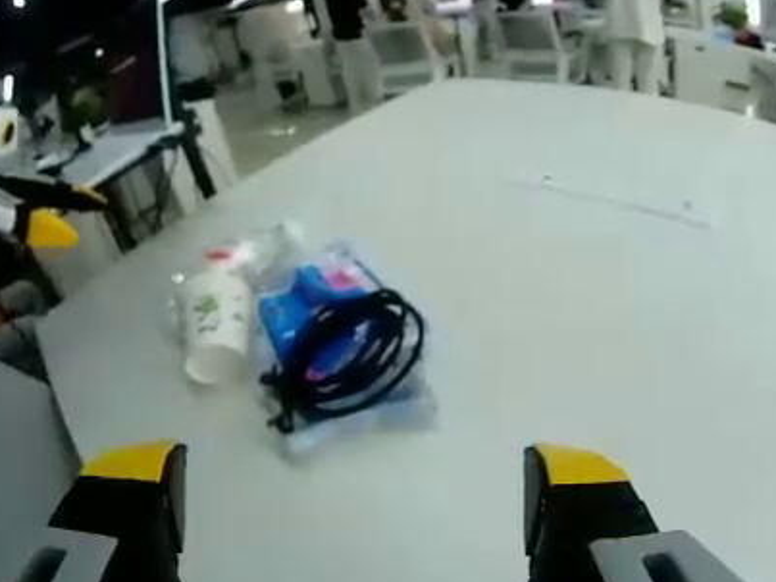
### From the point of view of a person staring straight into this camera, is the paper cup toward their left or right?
right

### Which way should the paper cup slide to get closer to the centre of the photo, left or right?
right

